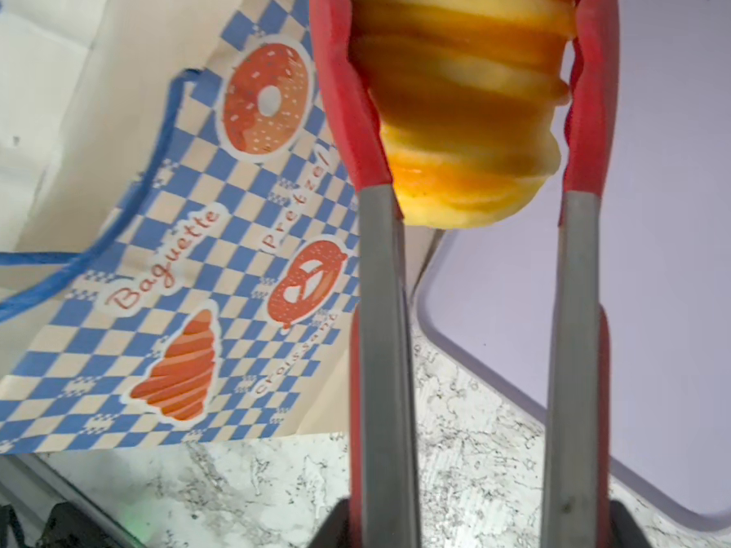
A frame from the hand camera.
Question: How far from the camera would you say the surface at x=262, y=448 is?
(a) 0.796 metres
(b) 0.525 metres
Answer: b

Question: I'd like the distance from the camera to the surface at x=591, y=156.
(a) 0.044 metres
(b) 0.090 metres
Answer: b

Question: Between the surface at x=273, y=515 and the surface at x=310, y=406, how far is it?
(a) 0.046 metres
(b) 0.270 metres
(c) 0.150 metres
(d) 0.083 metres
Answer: c

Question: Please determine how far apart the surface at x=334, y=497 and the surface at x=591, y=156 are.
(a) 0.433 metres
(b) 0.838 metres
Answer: a

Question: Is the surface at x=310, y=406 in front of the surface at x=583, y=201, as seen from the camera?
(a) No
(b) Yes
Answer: a

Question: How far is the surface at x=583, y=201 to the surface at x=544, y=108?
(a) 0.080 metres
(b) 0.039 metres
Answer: b

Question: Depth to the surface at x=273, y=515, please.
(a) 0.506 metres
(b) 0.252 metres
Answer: a

